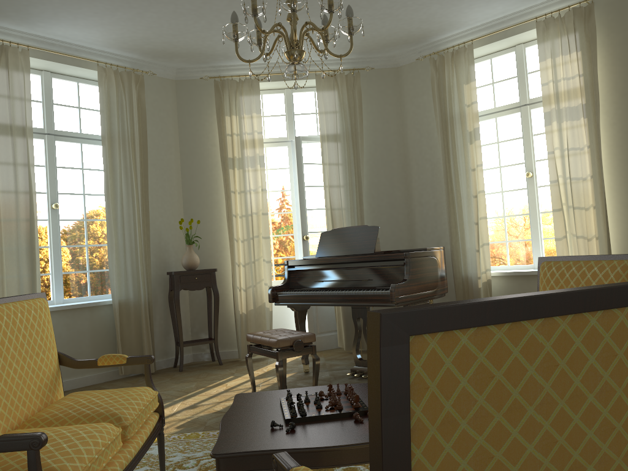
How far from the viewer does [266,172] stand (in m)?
7.09

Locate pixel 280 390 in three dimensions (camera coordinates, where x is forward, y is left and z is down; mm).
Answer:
(2827, 174, 808)

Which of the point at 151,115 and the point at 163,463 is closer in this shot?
the point at 163,463

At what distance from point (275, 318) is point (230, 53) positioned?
3.29 meters

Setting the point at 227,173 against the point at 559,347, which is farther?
the point at 227,173

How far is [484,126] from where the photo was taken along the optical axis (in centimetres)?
646

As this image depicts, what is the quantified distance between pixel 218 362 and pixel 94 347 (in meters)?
1.41

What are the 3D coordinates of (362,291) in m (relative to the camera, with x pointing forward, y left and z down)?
(4.67, -0.41, 0.48)

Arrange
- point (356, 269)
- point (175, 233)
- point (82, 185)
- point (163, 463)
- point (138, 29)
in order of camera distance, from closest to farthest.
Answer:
point (163, 463), point (356, 269), point (138, 29), point (82, 185), point (175, 233)

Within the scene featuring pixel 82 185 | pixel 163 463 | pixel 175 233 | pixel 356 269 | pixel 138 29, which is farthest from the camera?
pixel 175 233

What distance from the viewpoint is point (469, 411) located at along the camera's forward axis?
90cm

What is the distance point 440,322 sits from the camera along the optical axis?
2.80ft

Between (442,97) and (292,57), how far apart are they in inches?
151

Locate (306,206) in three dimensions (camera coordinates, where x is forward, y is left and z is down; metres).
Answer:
(6.83, 0.09, -0.37)

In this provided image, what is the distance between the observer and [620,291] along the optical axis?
3.24ft

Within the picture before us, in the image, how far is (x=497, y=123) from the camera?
6.35m

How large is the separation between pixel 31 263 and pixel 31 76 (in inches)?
83.4

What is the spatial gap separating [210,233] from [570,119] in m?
4.20

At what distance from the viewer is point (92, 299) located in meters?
6.10

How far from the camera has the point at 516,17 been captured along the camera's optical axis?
579 centimetres

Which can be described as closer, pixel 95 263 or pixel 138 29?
pixel 138 29

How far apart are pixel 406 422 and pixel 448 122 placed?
5780 millimetres

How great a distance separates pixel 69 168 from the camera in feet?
19.8
